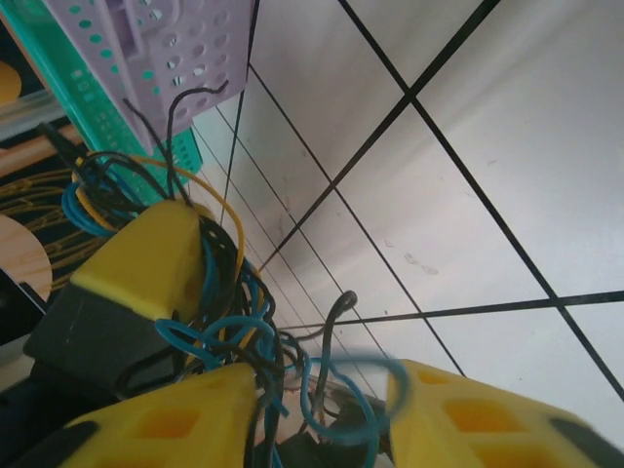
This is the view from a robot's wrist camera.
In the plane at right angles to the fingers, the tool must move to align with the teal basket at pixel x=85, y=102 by 0.200 metres left and 0.030 metres up.
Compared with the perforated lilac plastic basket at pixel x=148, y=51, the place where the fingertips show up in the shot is lower.
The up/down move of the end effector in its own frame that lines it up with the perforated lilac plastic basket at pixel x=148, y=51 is 0.071 metres up.
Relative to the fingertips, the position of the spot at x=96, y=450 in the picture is lower.
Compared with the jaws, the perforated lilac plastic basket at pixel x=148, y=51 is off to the left.
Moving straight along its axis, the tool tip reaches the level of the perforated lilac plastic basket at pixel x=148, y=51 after 0.133 metres.
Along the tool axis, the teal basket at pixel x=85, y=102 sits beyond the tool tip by 0.281 metres.
